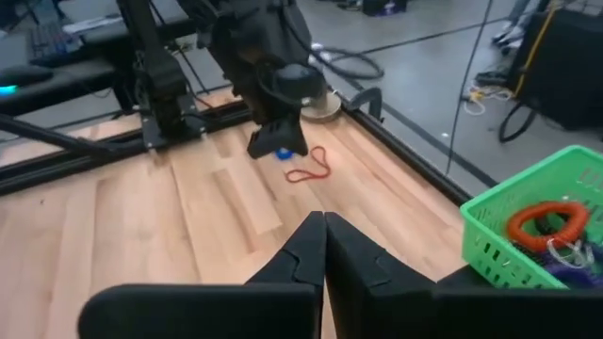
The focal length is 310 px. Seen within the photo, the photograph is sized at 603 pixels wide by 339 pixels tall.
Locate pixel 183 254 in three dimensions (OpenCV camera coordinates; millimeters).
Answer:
(-166, 119, 436)

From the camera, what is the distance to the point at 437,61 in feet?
9.305

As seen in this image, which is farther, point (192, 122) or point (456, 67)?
point (456, 67)

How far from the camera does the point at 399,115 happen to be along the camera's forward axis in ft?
7.188

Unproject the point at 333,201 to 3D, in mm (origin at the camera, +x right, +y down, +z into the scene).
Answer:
(55, 49, 494)

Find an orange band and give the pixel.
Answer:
[546,223]

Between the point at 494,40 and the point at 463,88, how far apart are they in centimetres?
114.4

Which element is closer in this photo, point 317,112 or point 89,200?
point 89,200

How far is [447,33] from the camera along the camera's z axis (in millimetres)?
3402

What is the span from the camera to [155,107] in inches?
23.34

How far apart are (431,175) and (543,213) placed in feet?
0.820

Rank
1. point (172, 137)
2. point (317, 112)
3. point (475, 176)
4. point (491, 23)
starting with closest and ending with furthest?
point (172, 137) → point (317, 112) → point (475, 176) → point (491, 23)

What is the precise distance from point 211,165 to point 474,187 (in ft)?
4.902

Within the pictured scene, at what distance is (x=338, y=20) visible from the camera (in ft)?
13.000

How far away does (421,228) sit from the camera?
1.458 ft

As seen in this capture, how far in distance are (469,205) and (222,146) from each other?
499 mm

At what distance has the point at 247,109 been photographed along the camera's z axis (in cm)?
70.2

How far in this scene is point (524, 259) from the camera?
0.611ft
